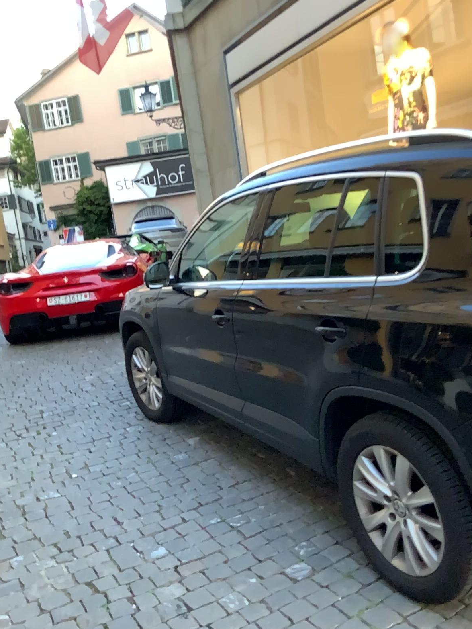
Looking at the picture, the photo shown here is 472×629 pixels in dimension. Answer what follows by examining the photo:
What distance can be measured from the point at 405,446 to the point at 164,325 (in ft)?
6.75

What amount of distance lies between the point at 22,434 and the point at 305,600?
112 inches

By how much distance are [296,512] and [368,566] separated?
0.61 m

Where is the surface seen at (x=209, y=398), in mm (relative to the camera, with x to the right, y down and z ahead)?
(-149, 468, 3570)

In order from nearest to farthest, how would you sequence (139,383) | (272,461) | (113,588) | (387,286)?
(387,286) → (113,588) → (272,461) → (139,383)

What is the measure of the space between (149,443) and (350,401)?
1918mm

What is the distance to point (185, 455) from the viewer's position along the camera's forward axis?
3900mm

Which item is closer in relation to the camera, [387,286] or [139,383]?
[387,286]

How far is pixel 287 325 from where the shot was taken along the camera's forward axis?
268 cm

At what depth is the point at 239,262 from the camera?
3.09 meters

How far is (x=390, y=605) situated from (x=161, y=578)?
90 centimetres

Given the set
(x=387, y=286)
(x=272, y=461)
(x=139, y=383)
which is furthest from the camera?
(x=139, y=383)

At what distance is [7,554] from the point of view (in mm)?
2892

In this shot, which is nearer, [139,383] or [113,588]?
[113,588]

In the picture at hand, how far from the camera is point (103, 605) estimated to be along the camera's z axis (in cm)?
243

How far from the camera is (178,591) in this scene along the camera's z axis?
249cm

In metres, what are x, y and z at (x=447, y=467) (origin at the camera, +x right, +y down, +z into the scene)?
(0.67, 0.48, 2.01)

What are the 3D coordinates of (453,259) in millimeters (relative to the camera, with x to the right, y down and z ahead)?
(695, -175, 2035)

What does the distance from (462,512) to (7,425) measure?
12.2 ft

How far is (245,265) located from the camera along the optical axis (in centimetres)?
307

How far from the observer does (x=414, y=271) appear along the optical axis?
2.16 m

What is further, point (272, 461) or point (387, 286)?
point (272, 461)

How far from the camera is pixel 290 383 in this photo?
2.74m
